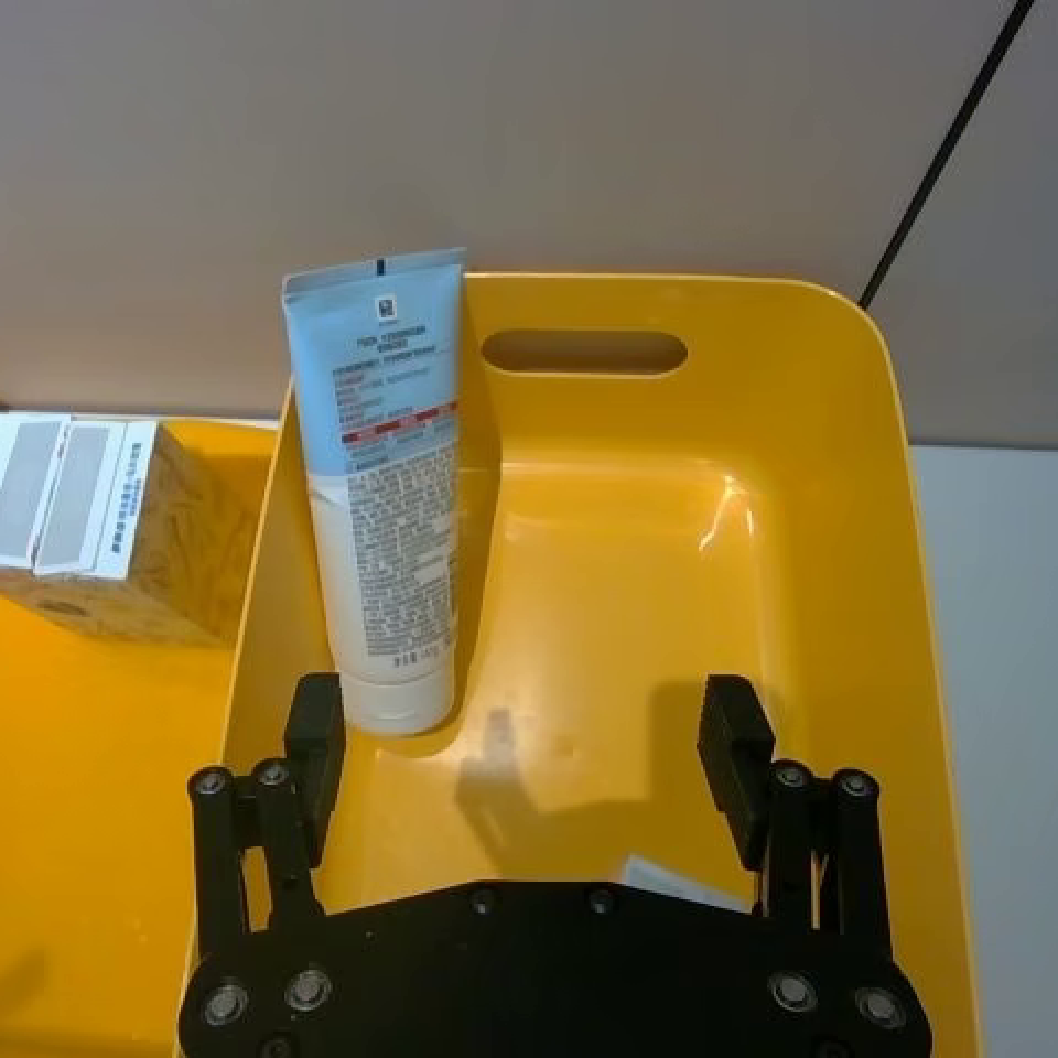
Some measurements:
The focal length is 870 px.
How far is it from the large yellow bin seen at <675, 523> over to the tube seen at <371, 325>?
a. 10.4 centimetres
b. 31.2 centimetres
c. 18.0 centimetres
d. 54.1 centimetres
c

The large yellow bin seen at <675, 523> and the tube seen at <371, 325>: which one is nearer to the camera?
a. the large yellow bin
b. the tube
b

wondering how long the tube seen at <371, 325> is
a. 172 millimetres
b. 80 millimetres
a

